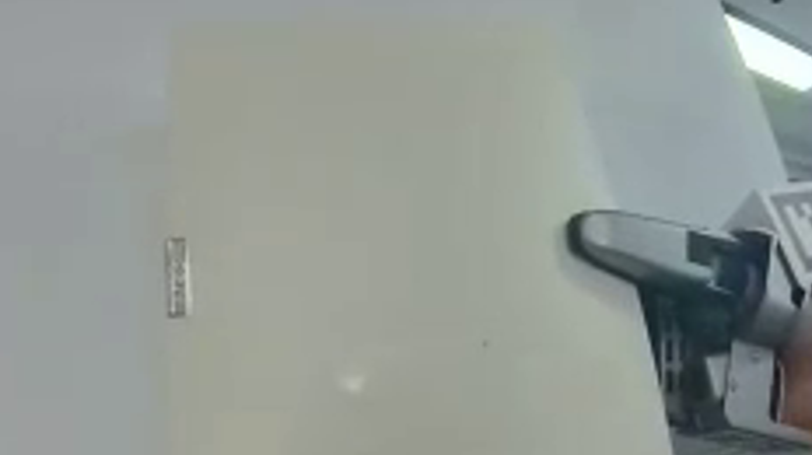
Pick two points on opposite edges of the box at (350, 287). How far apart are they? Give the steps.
True size: about 22.2 cm
Opposite edges: (168, 292), (613, 282)
Size in the image = sqrt((613 - 168)^2 + (292 - 282)^2) = 445 px
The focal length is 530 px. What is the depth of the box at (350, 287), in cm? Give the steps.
Distance = focal length * true size / size in the image = 530 * 22.2 / 445 = 26.4 cm
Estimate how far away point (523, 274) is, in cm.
26.3
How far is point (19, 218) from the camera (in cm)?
30.5
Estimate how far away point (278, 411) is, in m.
0.218
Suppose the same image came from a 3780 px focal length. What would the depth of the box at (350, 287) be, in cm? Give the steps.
Distance = focal length * true size / size in the image = 3780 * 22.2 / 445 = 188.6 cm
